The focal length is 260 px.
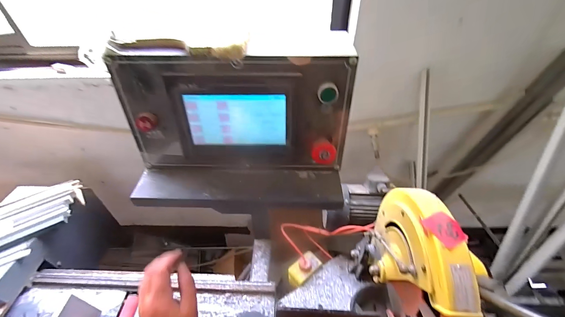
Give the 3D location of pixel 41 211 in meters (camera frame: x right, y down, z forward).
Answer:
(-0.810, 0.180, 0.860)

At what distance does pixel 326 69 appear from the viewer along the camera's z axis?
1.189 ft

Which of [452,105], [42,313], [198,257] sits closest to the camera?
[42,313]

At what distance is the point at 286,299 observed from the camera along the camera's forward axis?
756 millimetres

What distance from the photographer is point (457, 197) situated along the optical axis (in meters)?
1.039

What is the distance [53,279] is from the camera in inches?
31.56

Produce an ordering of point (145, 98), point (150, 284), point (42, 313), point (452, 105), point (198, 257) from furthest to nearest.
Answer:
point (198, 257) > point (452, 105) > point (42, 313) > point (145, 98) > point (150, 284)

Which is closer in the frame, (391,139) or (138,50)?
(138,50)

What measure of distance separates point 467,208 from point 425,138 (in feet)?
1.361

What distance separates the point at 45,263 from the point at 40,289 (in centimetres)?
7.9

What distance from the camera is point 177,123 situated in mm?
412

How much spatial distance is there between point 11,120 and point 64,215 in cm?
44.0

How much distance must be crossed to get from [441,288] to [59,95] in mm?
1187

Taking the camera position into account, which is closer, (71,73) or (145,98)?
(145,98)

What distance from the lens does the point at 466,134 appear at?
0.932 metres

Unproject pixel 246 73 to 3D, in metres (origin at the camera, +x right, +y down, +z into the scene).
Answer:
(-0.051, -0.123, 0.367)

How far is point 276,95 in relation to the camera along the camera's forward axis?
385 mm

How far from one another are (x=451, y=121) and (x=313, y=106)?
81.1 centimetres

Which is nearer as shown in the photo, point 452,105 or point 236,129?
point 236,129

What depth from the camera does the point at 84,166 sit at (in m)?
1.112

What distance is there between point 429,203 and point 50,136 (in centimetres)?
130.9

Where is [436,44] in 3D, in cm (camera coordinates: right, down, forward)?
(57.4, -42.4, 94.9)

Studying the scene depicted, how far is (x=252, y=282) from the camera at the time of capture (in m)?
0.806
